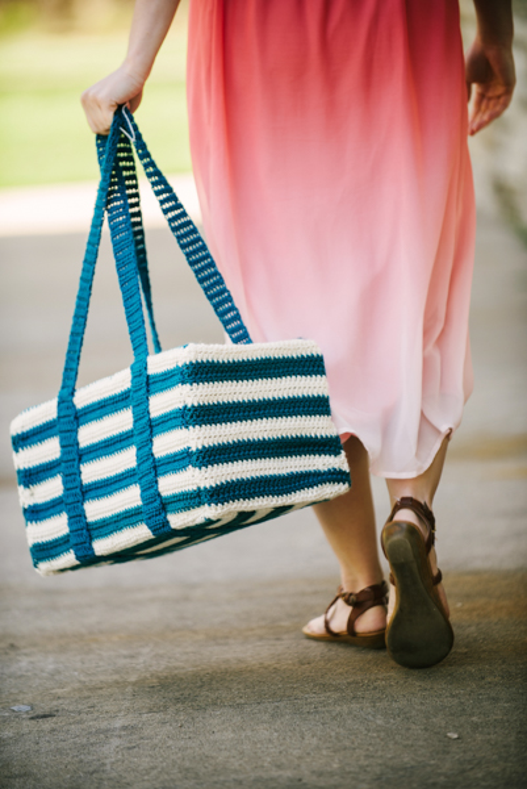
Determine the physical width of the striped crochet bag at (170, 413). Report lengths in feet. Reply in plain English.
The real-world width of the striped crochet bag at (170, 413) is close to 1.4 ft.
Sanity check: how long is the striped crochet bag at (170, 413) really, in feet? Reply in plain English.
End to end, the striped crochet bag at (170, 413) spans about 2.0 ft.
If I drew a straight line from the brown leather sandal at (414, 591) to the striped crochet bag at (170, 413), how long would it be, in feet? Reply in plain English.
The brown leather sandal at (414, 591) and the striped crochet bag at (170, 413) sit about 1.5 ft from each other.
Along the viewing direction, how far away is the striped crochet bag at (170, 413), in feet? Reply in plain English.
From the lens, the striped crochet bag at (170, 413) is about 5.5 ft away.
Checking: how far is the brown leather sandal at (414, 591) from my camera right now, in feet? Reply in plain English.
The estimated depth of the brown leather sandal at (414, 591) from the camera is 5.8 ft.
